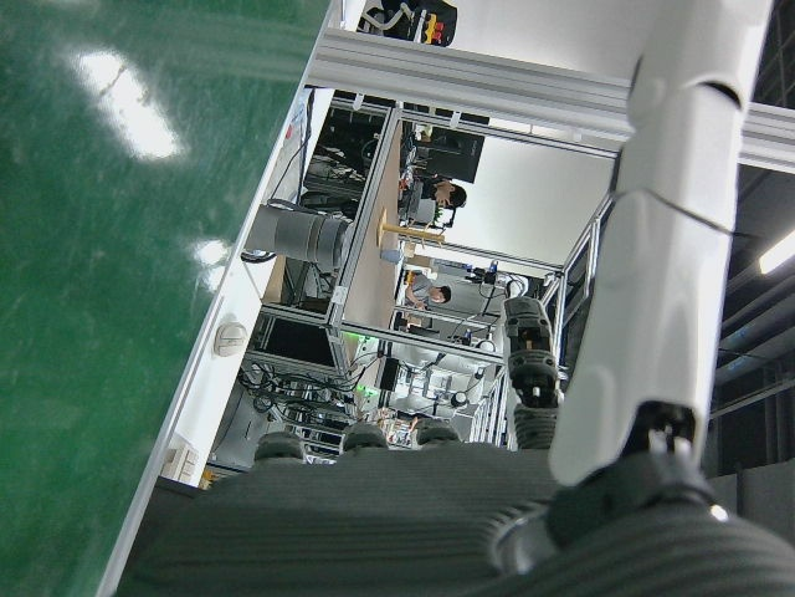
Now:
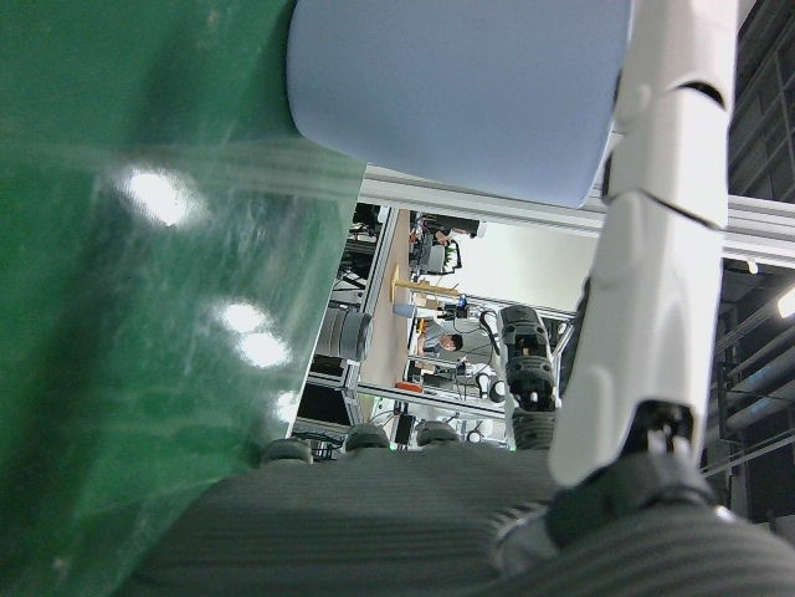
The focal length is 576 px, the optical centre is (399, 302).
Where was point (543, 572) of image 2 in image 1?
on the gripper
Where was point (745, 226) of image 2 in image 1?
hidden
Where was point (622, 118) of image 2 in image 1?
moved
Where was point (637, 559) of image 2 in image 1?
on the gripper
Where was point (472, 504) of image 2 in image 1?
on the gripper
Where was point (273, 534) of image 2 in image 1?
on the gripper
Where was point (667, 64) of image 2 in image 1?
moved
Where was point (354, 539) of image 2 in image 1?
on the gripper
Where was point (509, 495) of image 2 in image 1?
on the gripper
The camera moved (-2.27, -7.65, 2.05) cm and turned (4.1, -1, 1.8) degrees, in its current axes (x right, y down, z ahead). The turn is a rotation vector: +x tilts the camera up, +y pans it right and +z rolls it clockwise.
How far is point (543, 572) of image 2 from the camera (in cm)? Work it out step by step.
Same point in image 1: it moves with the camera, so can't triangulate
Depth by eye: about 6.4 cm
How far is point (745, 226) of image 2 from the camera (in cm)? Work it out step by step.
Same point in image 1: hidden, so can't triangulate
Depth by eye: about 56.6 cm
